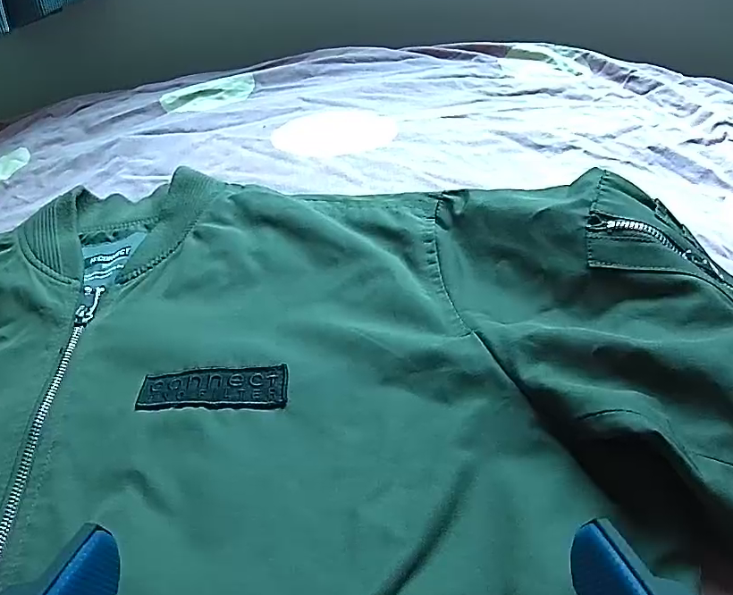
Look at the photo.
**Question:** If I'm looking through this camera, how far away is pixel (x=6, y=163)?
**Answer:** 51.4 cm

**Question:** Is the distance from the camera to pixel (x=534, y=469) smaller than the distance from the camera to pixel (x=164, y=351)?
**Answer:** yes

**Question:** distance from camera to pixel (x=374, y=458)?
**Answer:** 19.6 cm

